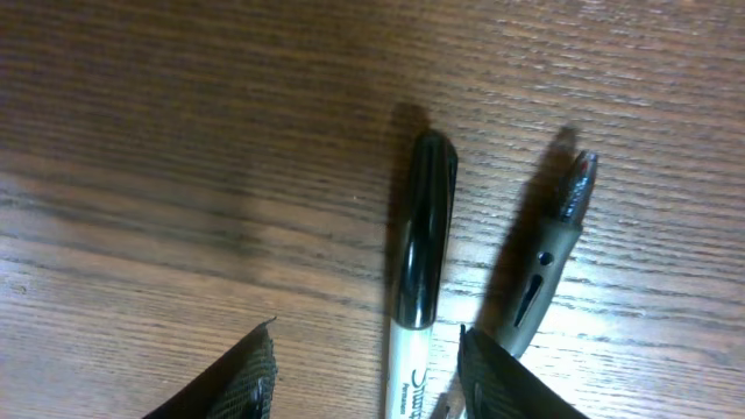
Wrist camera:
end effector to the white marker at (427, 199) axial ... 1.3 centimeters
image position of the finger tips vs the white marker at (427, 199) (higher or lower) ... lower
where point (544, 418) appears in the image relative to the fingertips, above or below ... below
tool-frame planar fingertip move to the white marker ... 1.4 centimeters right; 3.5 centimeters up
